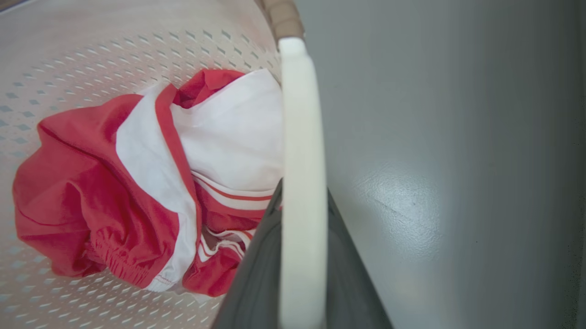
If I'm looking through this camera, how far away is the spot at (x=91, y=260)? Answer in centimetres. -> I'd estimate 20.0 centimetres.
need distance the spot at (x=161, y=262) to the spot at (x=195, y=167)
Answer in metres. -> 0.077 metres
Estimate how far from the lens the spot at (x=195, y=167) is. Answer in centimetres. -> The depth is 18.3 centimetres.
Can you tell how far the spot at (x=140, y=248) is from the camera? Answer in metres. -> 0.172 metres from the camera.
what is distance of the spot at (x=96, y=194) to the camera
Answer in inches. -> Around 6.3 inches.
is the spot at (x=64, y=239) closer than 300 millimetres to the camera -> Yes
